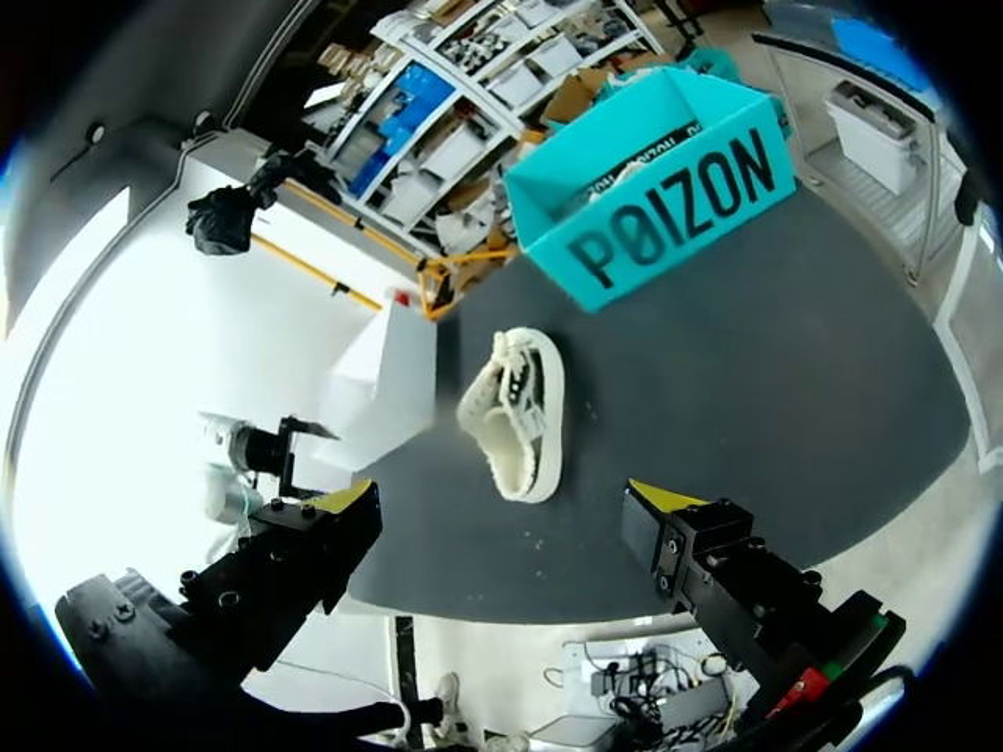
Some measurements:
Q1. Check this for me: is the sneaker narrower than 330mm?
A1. Yes.

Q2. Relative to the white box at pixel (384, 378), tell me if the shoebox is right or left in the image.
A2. right

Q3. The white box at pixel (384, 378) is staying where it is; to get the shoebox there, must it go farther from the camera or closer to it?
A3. farther

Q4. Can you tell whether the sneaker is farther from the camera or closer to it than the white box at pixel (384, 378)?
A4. closer

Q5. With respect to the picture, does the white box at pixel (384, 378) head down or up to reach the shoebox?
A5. up

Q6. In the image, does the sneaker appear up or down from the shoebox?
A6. down

